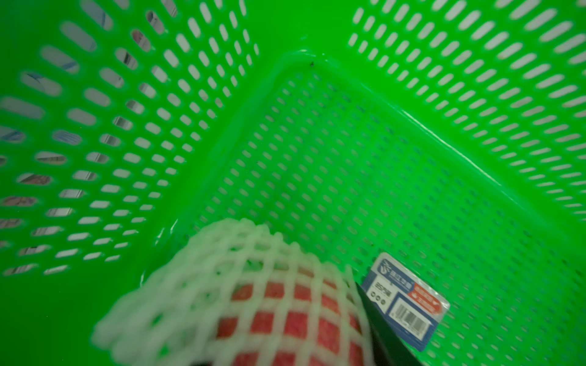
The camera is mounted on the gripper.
What distance separates the netted apple at (269, 301) from the camera? No need to be exact. Tell me briefly.
62 mm or so.
What distance separates pixel (279, 227) from the camera? No need to be exact. Tell me briefly.
127 mm or so.
What distance separates pixel (493, 171) from the camera? No need to be exact. Tell me briefly.
134 mm or so.
What distance separates pixel (410, 321) from the camera? No need to be exact. Tell me briefly.
129 mm or so.
What distance separates pixel (323, 165) from the camera? No need to be exact. Tell me briefly.
132 mm or so.
What distance separates pixel (329, 22) from the camera? No need to be exact. Tell me briefly.
118 mm or so.
Is pixel (52, 276) less than 200 mm out from the lens?
Yes
